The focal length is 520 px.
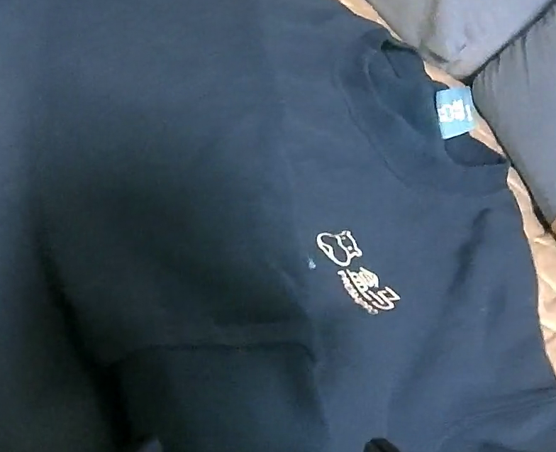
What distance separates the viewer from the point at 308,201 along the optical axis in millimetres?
297

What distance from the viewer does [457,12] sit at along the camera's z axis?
0.461 metres

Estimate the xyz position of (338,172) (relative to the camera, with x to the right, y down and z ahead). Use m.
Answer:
(0.037, -0.033, 0.322)

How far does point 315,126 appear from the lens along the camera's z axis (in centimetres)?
33.1

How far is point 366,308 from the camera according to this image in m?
0.262

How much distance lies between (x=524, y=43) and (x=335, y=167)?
0.271 meters

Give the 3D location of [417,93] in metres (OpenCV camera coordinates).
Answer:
(0.107, -0.105, 0.392)

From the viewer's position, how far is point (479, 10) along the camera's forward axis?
1.468 feet

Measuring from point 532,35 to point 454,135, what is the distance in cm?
16.4

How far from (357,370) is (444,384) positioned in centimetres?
6.2

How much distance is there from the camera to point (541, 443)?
0.269 metres

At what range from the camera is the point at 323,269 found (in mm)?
269

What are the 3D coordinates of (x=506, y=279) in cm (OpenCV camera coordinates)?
(15.3, 3.2, 33.1)

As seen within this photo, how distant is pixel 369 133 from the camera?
0.354 metres

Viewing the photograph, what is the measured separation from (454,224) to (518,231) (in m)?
0.059

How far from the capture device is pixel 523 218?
1.227ft
